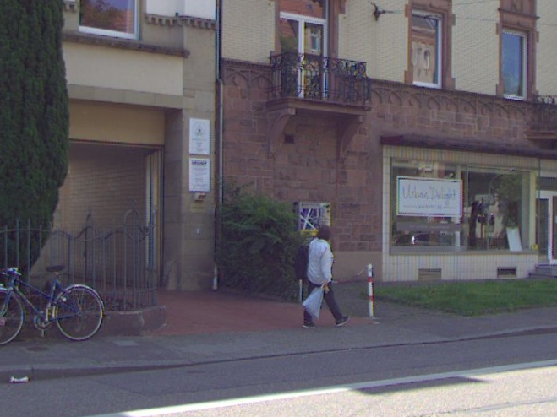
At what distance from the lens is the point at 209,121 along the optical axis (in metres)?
18.8

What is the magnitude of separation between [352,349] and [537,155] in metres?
16.5

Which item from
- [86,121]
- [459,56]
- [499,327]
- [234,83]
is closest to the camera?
[499,327]

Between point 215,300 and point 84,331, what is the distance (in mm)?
4289

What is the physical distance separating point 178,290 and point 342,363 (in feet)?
25.9

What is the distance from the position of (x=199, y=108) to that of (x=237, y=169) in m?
1.71

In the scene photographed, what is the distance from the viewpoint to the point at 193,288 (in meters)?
17.2

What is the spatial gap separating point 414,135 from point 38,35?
39.1 ft

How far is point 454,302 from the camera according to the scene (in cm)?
1521

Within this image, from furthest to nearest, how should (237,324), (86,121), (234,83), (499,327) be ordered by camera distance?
(234,83) → (86,121) → (499,327) → (237,324)

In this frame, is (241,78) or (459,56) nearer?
(241,78)

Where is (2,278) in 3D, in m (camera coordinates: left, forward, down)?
(3.45, 10.38, 0.84)

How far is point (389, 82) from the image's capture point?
71.8ft

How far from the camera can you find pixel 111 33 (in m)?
17.7

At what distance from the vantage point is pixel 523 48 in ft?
81.5

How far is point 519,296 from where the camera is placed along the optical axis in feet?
53.3

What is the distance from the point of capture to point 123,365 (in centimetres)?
932

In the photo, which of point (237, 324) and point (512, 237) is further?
point (512, 237)

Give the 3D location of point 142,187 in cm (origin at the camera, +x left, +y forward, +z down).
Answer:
(337, 2065, -50)

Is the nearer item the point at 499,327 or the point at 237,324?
the point at 237,324

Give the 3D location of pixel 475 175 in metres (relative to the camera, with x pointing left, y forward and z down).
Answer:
(-7.06, 29.94, -1.14)

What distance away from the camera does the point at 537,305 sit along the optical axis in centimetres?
1572

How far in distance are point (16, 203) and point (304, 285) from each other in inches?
174
